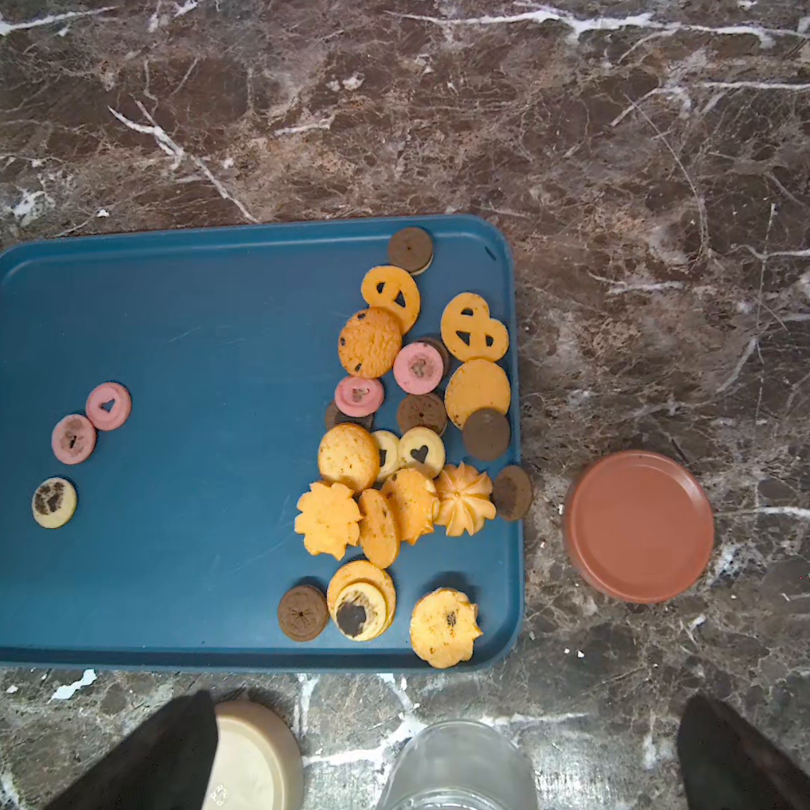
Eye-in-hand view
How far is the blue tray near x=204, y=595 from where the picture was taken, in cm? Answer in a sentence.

The estimated depth of the blue tray near x=204, y=595 from the camera is 31.0 centimetres.

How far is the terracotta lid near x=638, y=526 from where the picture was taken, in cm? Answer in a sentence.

The estimated depth of the terracotta lid near x=638, y=526 from the camera is 28.2 centimetres.

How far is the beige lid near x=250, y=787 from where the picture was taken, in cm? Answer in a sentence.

The estimated depth of the beige lid near x=250, y=787 from the camera is 27.8 centimetres.

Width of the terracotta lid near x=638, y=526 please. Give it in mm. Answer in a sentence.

The breadth of the terracotta lid near x=638, y=526 is about 84 millimetres.

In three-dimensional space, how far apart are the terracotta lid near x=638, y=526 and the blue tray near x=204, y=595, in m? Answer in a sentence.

The vector from the terracotta lid near x=638, y=526 to the blue tray near x=204, y=595 has a length of 0.267 metres.

